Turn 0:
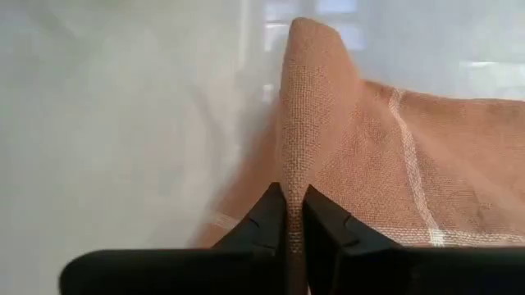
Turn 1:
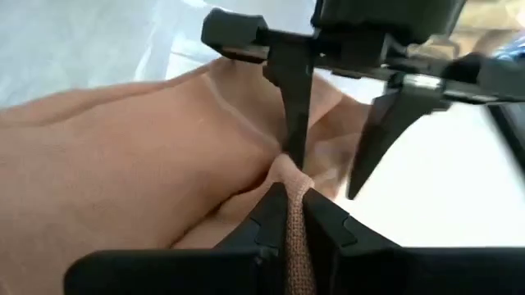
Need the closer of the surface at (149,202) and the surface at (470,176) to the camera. The surface at (149,202)
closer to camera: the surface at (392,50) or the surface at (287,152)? The surface at (392,50)
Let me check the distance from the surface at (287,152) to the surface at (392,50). ~3.3 inches
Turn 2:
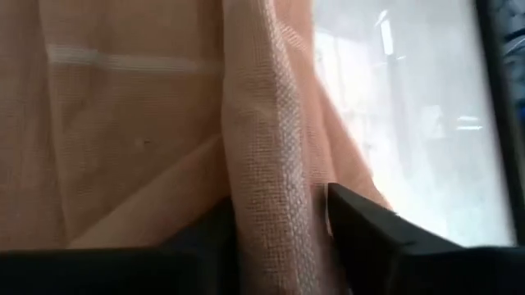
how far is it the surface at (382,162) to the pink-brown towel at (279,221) ~5.8 inches
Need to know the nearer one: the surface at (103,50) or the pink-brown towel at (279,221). The pink-brown towel at (279,221)
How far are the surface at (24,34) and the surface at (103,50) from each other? ~1.0 inches
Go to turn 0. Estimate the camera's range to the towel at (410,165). ~6.5 inches
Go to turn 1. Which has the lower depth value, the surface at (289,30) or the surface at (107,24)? The surface at (107,24)
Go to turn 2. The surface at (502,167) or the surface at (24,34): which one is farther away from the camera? The surface at (502,167)
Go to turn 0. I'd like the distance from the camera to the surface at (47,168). ~7.1 inches
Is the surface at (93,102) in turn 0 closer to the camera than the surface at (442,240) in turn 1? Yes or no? Yes
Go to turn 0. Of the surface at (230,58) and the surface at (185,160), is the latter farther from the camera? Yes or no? No
